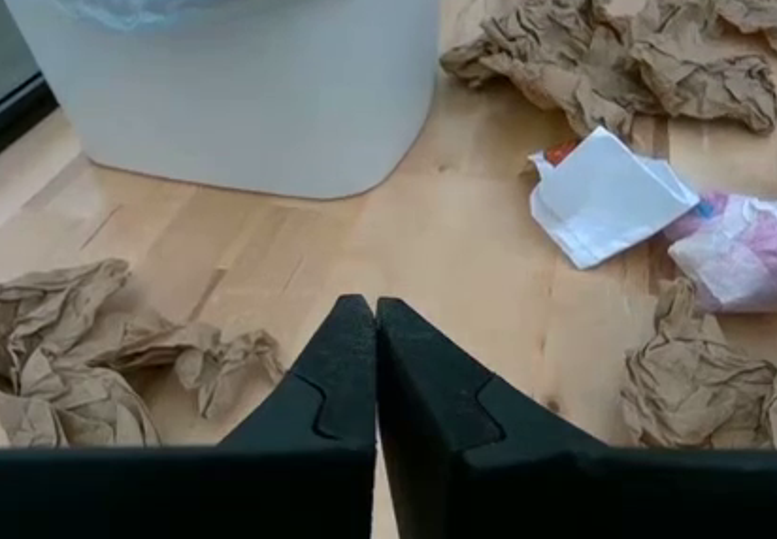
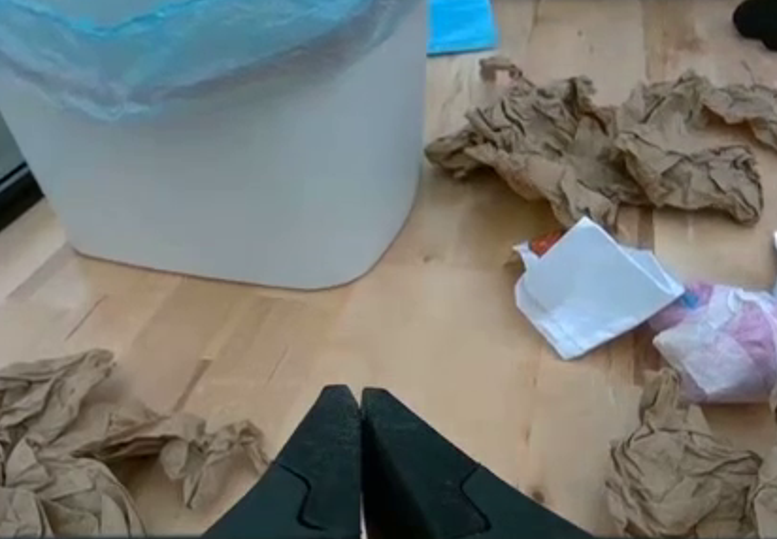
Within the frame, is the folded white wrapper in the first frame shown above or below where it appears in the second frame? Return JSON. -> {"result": "above"}
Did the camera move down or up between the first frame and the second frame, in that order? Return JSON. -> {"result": "up"}
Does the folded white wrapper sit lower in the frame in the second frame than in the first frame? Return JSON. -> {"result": "yes"}
